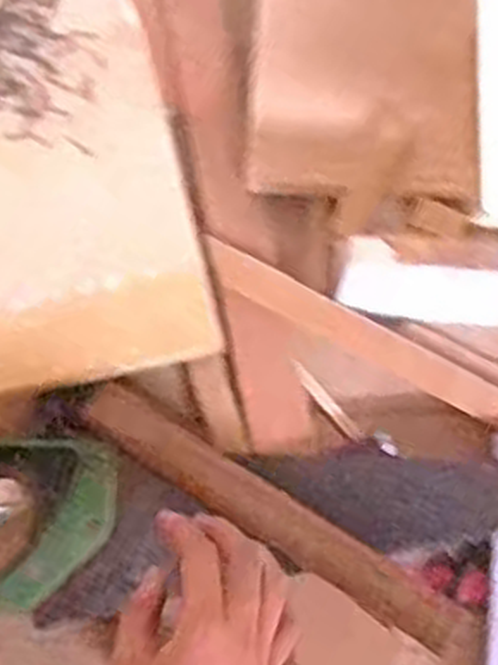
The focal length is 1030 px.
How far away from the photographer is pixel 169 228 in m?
0.709

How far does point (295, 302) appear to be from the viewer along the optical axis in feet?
2.325

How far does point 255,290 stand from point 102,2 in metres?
0.233

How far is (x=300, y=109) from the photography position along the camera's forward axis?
0.719m

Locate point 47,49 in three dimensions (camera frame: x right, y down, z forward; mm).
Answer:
(-140, -198, 735)

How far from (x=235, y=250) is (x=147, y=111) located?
0.118 meters

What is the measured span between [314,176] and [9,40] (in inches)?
9.22

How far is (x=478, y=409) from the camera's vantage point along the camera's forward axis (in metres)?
0.691

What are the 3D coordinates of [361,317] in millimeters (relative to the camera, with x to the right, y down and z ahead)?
(77, -10, 704)

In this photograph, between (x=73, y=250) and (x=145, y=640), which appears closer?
(x=145, y=640)

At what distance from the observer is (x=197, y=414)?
2.268 ft

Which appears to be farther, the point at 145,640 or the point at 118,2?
the point at 118,2

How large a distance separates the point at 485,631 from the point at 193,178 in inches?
14.23

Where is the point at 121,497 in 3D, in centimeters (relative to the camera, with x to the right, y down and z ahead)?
(-8.4, 10.9, 68.2)

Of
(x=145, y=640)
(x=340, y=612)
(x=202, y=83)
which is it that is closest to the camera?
(x=145, y=640)

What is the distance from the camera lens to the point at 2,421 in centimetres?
67.7

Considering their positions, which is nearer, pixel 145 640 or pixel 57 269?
pixel 145 640

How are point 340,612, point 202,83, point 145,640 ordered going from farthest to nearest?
point 202,83
point 340,612
point 145,640

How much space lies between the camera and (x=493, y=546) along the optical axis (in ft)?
2.193

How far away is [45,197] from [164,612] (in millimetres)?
312

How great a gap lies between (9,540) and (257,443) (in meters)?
0.172

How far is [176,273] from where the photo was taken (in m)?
0.704

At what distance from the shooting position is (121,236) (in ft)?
2.317
